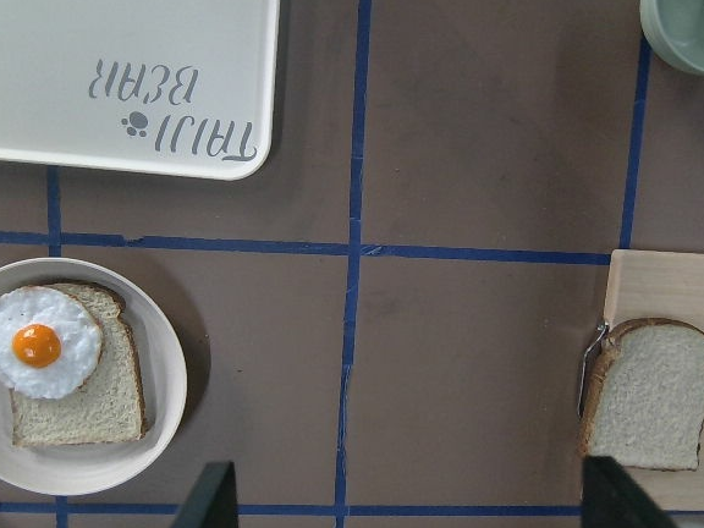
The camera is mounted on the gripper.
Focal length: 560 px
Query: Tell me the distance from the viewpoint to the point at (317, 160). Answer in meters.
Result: 0.466 m.
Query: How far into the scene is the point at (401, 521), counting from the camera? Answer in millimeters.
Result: 519 mm.
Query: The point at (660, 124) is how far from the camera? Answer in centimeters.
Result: 47.3 cm.
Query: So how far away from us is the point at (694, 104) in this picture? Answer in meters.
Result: 0.472 m.
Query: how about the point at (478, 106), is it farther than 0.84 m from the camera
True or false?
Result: False.
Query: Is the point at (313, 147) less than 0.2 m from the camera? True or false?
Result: False.
